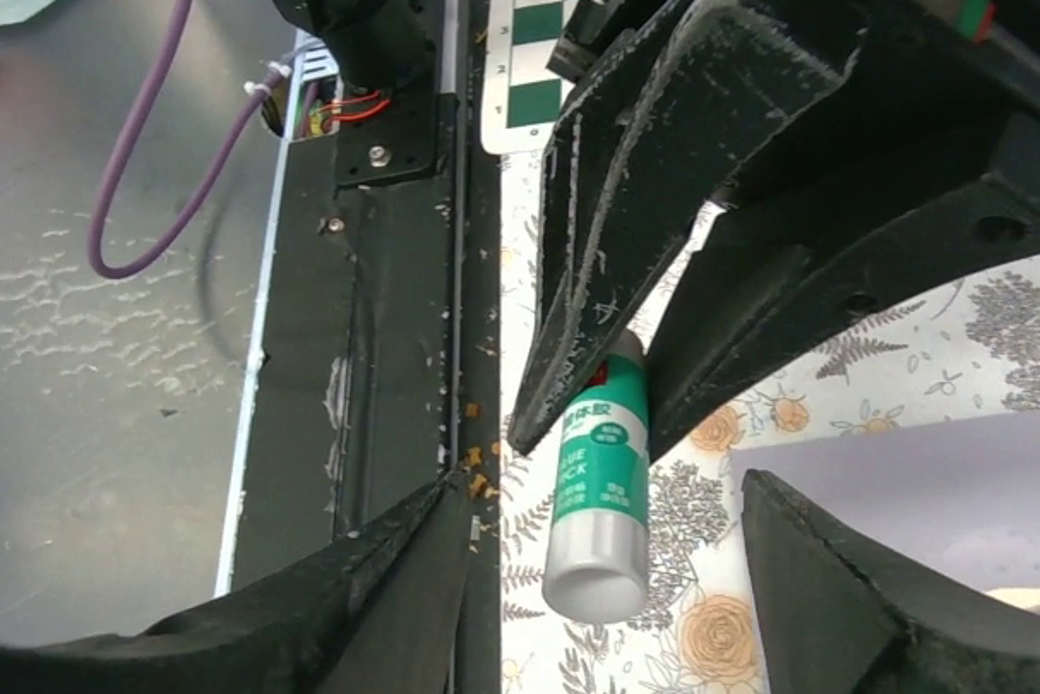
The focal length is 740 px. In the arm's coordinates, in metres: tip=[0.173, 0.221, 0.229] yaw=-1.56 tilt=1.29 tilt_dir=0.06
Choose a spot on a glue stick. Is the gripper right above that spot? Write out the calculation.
Glue stick: at (598, 473)
Where the gripper would land: (604, 488)
Gap right in the image ≈ 0.001 m
Gap up in the image ≈ 0.001 m
Image right, in the arm's axes = (cos(yaw), sin(yaw)) = (cos(-1.56), sin(-1.56)) = (0.011, -1.000)
Image up, in the arm's axes = (-sin(yaw), cos(yaw)) = (1.000, 0.011)
Move = gap right × image right + gap up × image up = 0.001 × (0.011, -1.000) + 0.001 × (1.000, 0.011) = (0.001, -0.001) m
Target = tip + move = (0.173, 0.221) + (0.001, -0.001) = (0.174, 0.220) m
Length of the move = √(0.001² + (-0.001)²) = 0.001 m
Lined up (within 0.02 m)? 0.001 < 0.02, so yes
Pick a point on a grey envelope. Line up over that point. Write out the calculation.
Grey envelope: at (1039, 492)
Where the gripper would land: (604, 488)
Gap right in the image ≈ 0.165 m
Gap up in the image ≈ 0.054 m
Image right, in the arm's axes = (cos(yaw), sin(yaw)) = (cos(-1.56), sin(-1.56)) = (0.011, -1.000)
Image up, in the arm's axes = (-sin(yaw), cos(yaw)) = (1.000, 0.011)
Move = gap right × image right + gap up × image up = 0.165 × (0.011, -1.000) + 0.054 × (1.000, 0.011) = (0.056, -0.164) m
Target = tip + move = (0.173, 0.221) + (0.056, -0.164) = (0.229, 0.057) m
Length of the move = √(0.056² + (-0.164)²) = 0.173 m
Already lined up (within 0.02 m)? 0.173 ≥ 0.02, so no
